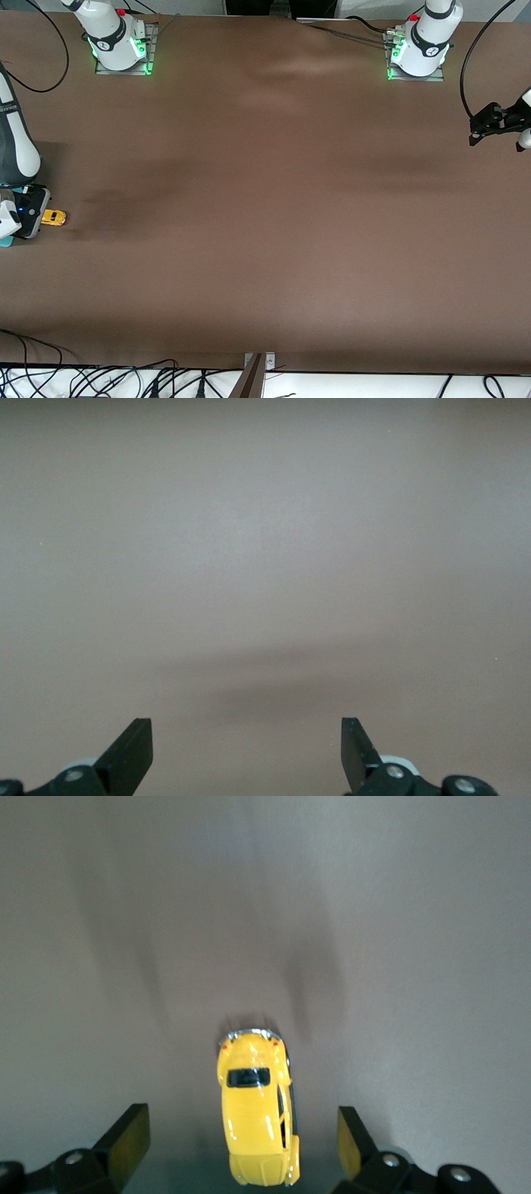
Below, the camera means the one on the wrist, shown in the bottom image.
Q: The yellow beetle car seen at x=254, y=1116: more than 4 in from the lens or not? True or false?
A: True.
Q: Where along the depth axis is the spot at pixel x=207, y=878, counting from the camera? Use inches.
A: 8.0 in.
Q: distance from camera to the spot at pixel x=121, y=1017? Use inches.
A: 8.9 in.
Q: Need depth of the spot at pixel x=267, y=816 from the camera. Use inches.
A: 7.6 in.
